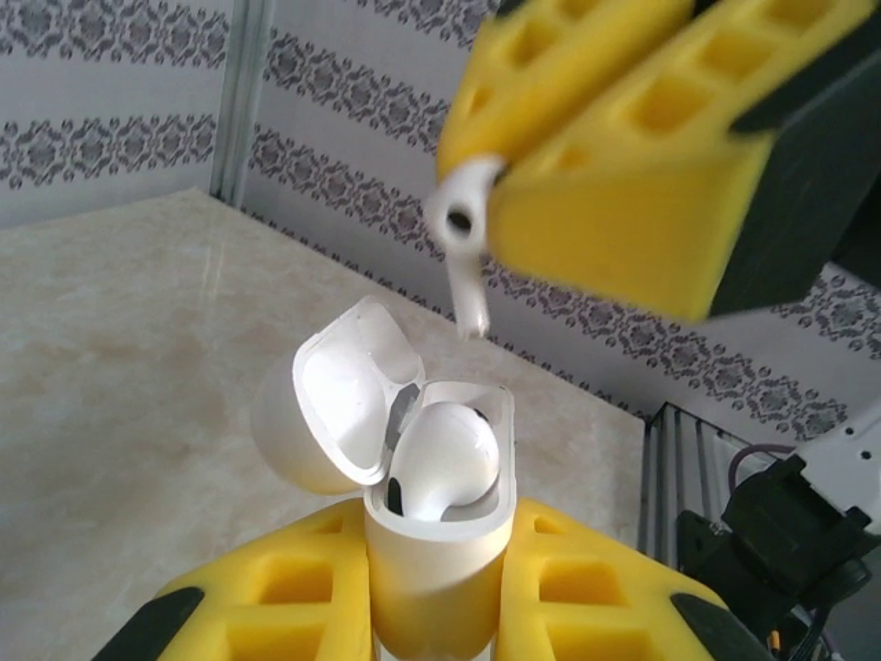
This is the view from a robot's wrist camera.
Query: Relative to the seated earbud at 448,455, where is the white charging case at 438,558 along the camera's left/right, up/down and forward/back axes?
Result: 1 millimeter left, then 12 millimeters down, then 6 millimeters back
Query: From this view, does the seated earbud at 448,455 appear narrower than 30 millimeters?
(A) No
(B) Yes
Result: (B)
